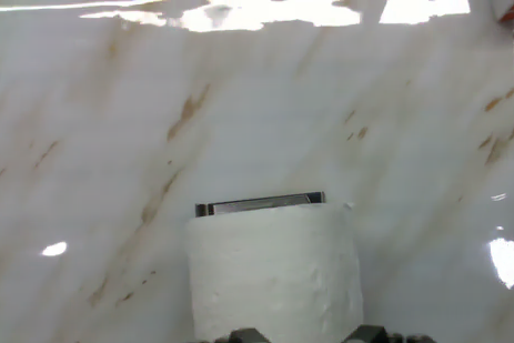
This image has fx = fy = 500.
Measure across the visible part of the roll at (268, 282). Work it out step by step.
Physical size ≈ 11.1 cm
Opposite edges: (191, 289), (358, 274)
Size in pixels = √((358 - 191)² + (289 - 274)²) = 168 px
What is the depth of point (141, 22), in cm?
41.9
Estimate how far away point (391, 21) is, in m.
0.416
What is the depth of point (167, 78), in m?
0.416
